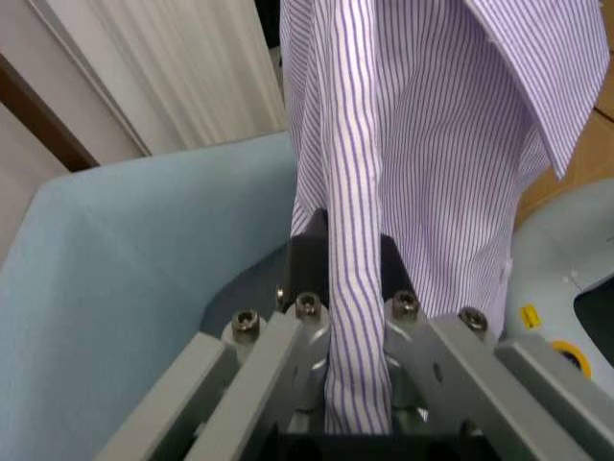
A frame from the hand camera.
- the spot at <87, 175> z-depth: 591 millimetres
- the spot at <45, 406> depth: 407 millimetres
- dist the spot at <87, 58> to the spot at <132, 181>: 496 millimetres
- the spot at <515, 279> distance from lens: 762 millimetres
